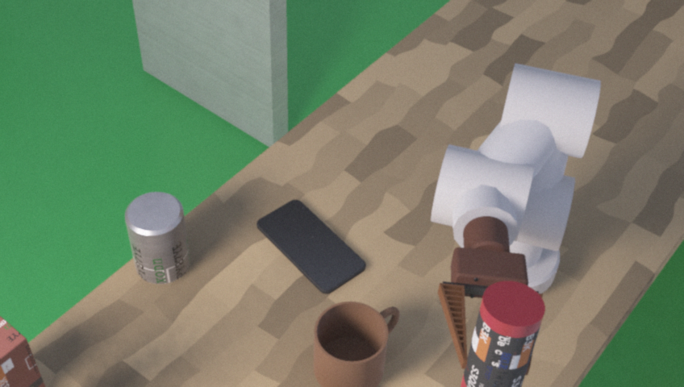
Input: Find the depth of the mug near (352, 343). No need to be exact.
Output: roughly 1.2 m
Input: Estimate the real-world distance between pixel (618, 335) and pixel (575, 162). No need to be exact.
Output: roughly 0.8 m
Input: The can near (158, 237) — depth? No need to be exact.
Output: roughly 1.2 m
Input: nearer the camera? pixel (618, 335) or the phone near (311, 246)
Output: the phone near (311, 246)
Input: Let me know the depth of pixel (374, 328). No need to be exact.
Output: roughly 1.2 m
Input: Is it pixel (300, 330) or pixel (76, 153) that's closer to the camera?
Output: pixel (300, 330)
